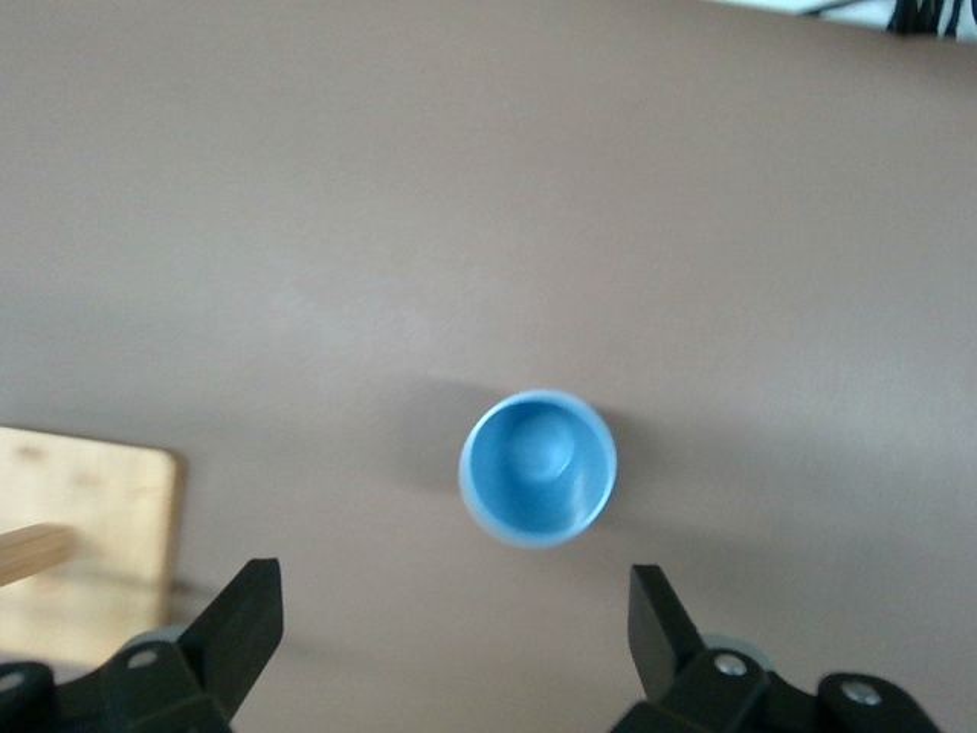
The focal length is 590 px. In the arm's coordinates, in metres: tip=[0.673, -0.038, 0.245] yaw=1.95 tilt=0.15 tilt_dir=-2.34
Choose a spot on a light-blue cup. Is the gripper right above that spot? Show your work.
Light-blue cup: at (538, 466)
Where the gripper would land: (501, 484)
Gap right in the image ≈ 0.024 m
Gap up in the image ≈ 0.010 m
Image right, in the arm's axes = (cos(yaw), sin(yaw)) = (cos(1.95), sin(1.95)) = (-0.370, 0.929)
Image up, in the arm's axes = (-sin(yaw), cos(yaw)) = (-0.929, -0.370)
Move = gap right · image right + gap up · image up = 0.024 · (-0.370, 0.929) + 0.010 · (-0.929, -0.370) = (-0.018, 0.019) m
Target = tip + move = (0.673, -0.038) + (-0.018, 0.019) = (0.655, -0.019) m
Length of the move = √((-0.018)² + 0.019²) = 0.026 m
Lined up (within 0.02 m)? 0.026 ≥ 0.02, so no
